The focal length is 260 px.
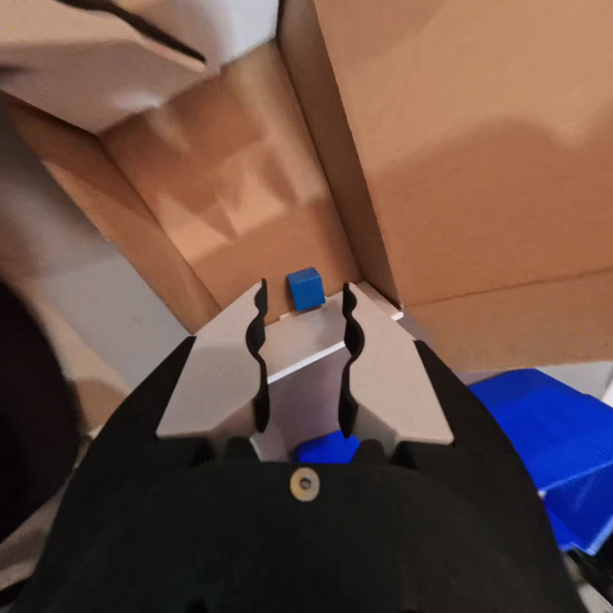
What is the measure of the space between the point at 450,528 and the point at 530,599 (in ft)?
0.037

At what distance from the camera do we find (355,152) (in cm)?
10.7

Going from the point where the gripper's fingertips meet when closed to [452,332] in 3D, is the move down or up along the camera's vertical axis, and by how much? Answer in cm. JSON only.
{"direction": "down", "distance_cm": 2.6}

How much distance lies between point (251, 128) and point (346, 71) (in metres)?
0.067

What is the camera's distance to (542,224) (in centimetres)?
10.4

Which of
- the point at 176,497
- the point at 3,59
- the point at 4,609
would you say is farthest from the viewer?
the point at 4,609

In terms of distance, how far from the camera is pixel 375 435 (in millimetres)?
68

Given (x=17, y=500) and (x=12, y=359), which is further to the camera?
(x=17, y=500)

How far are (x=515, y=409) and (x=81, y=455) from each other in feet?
1.520

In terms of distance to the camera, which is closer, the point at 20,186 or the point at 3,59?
the point at 3,59

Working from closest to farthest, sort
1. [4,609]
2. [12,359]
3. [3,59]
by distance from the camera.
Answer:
[3,59], [12,359], [4,609]

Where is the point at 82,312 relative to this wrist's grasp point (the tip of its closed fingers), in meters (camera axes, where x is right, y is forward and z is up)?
(-0.141, 0.009, -0.018)

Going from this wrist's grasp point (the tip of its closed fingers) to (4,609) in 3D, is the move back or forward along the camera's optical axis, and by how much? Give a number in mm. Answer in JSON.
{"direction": "forward", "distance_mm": 80}

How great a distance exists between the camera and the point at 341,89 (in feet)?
0.313

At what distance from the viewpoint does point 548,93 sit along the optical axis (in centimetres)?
8.3

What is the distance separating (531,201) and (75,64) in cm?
16.3

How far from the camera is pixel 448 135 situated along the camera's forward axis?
0.096 meters

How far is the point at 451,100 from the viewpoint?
9.0cm

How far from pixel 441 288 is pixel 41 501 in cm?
42.4

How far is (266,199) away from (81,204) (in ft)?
0.294

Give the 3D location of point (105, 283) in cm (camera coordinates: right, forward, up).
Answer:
(-12.3, 15.8, 1.4)

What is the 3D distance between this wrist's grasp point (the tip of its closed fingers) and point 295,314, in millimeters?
43

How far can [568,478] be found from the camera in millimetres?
179

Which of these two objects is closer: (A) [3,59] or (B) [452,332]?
(A) [3,59]

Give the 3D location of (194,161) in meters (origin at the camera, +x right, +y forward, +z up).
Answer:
(-0.061, 0.141, 0.080)

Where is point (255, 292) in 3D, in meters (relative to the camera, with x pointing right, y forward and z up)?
(-0.023, 0.118, 0.006)

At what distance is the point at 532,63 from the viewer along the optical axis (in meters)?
0.081
